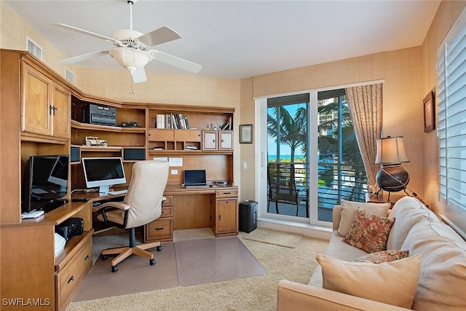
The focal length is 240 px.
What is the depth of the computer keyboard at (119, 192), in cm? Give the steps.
Opposite edges: (108, 192), (127, 192)
Actual span: about 26.0 cm
Apparent span = 127 - 108 = 19 px
Depth = focal length * actual span / apparent span = 240 * 26.0 / 19 = 328.4 cm
